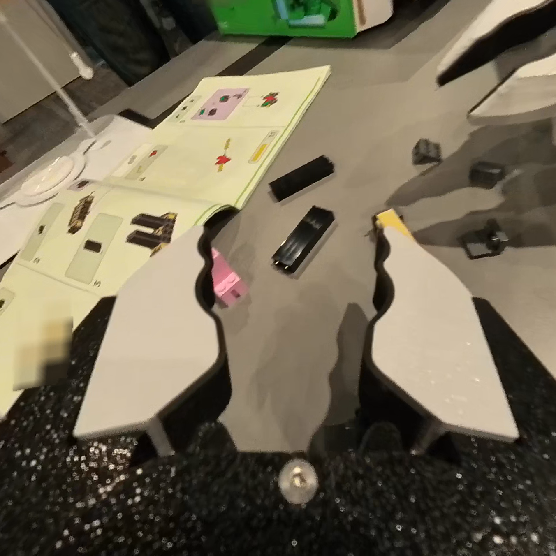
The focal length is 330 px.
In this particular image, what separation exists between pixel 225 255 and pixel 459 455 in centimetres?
19.7

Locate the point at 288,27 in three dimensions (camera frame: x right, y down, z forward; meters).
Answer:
(0.017, -0.325, 0.398)

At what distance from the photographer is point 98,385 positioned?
71 millimetres

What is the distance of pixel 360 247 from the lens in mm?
203

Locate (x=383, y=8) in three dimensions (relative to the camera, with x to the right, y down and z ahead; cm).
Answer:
(11.6, -29.5, 32.9)

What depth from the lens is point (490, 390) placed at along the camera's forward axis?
0.067 meters

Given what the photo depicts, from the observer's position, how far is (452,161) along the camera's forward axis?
0.214 meters

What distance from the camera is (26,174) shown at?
412mm

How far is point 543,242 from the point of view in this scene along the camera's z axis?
6.52 inches

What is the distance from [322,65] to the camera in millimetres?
347

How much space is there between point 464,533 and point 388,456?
0.041ft

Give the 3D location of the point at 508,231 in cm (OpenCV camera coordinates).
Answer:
(13.0, -2.7, 17.5)

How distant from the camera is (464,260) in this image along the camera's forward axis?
0.575 feet

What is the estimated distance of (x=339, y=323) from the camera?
18.1cm

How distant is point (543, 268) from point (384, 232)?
105mm
